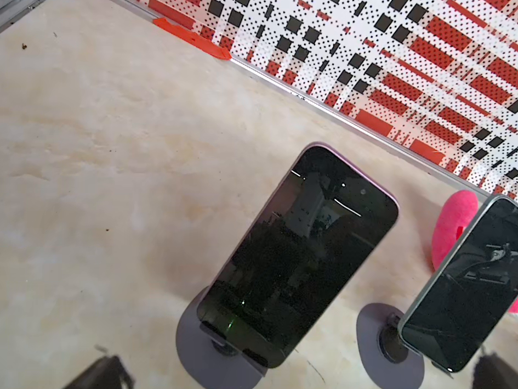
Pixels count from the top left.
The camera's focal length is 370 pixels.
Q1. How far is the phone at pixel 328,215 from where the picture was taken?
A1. 230 mm

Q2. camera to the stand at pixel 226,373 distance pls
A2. 299 mm

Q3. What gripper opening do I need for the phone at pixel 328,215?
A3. 70 mm

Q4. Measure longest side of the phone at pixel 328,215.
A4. 146 mm

